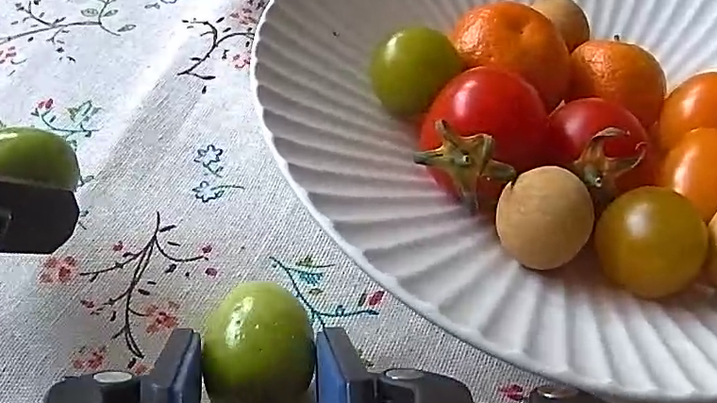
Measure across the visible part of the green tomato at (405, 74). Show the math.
Actual size ~ 2.7 cm
Endpoints: (379, 100), (445, 35)
Size in the image = sqrt((445 - 379)**2 + (100 - 35)**2) = 93 px
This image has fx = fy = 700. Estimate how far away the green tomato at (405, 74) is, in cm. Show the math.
Distance = focal length * actual size / size in the image = 700 * 2.7 / 93 = 20.3 cm
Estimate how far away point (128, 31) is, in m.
0.276
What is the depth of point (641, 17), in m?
0.238
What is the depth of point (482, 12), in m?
0.208
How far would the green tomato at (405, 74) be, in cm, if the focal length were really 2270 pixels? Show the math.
Distance = focal length * actual size / size in the image = 2270 * 2.7 / 93 = 65.9 cm
